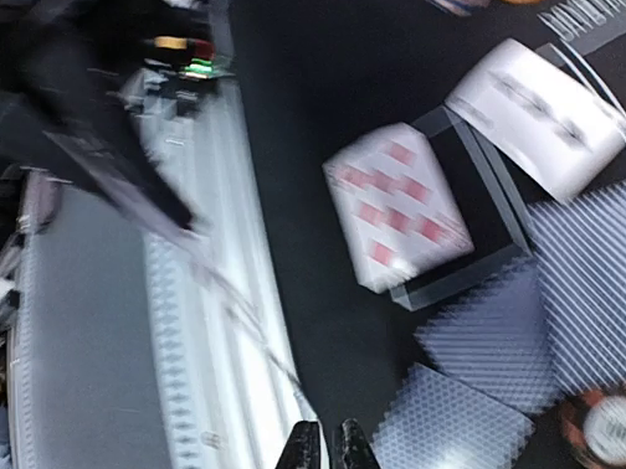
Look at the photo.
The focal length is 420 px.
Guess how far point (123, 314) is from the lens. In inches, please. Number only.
14.5
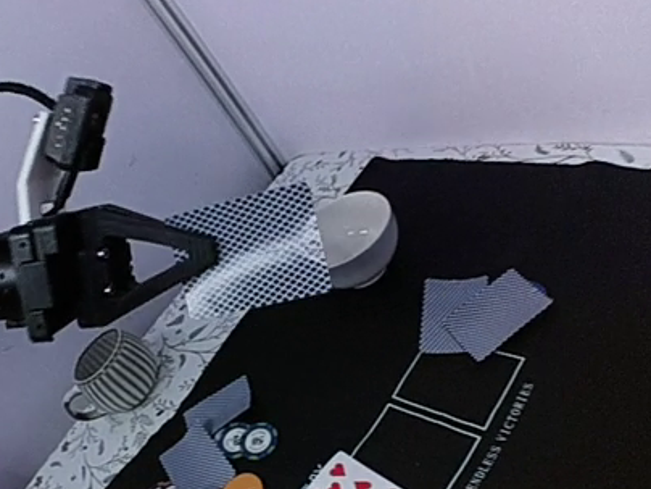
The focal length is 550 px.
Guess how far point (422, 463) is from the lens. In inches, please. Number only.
15.6
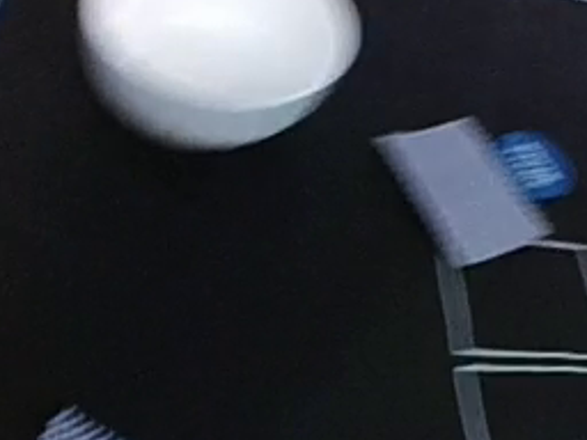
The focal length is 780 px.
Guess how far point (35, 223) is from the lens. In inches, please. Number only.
12.8
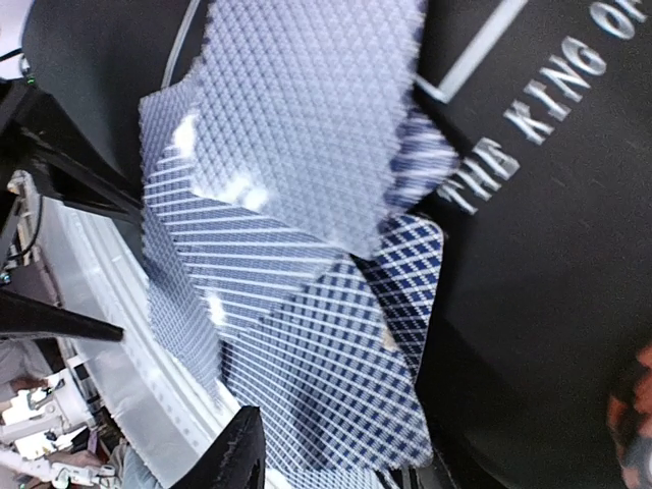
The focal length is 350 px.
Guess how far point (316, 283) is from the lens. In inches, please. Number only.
3.2
